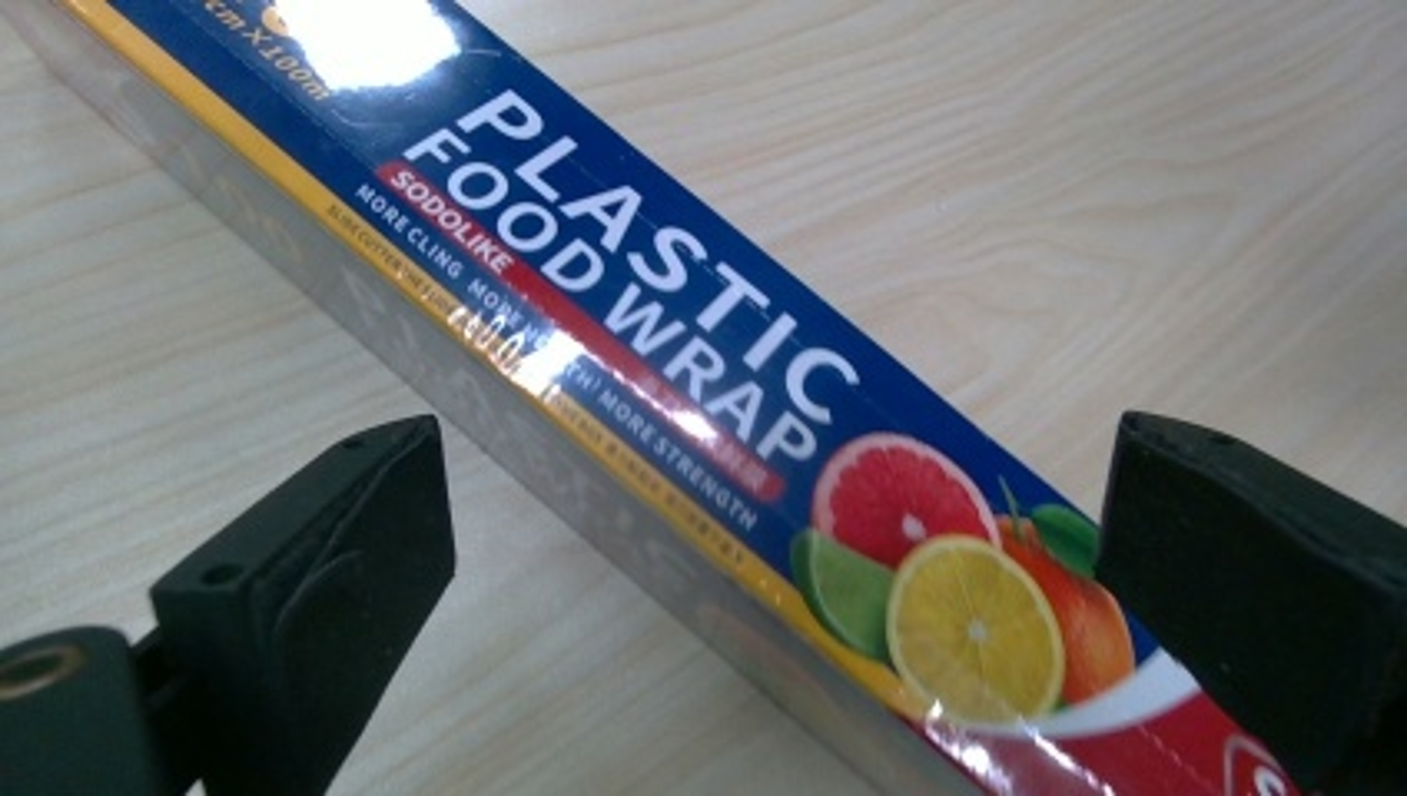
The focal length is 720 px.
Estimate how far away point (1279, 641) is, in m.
0.067
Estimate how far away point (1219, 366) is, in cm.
21.7
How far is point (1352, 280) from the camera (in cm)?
24.4
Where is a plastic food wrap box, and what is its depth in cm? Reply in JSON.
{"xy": [701, 416], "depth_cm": 11.7}
